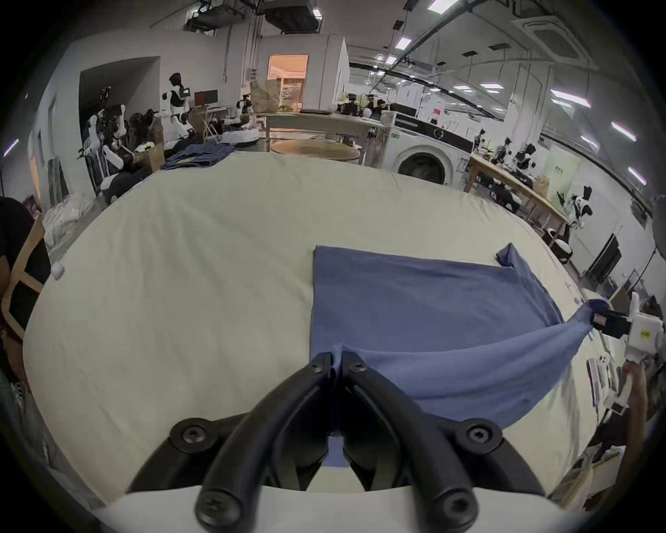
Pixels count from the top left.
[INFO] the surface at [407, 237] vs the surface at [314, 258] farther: the surface at [407, 237]
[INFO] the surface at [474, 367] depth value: 0.162 metres
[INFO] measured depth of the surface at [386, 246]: 0.368 metres
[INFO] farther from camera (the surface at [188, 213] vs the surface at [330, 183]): the surface at [330, 183]
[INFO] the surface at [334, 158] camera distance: 1.265 metres
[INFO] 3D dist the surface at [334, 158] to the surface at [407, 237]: 1.121 metres
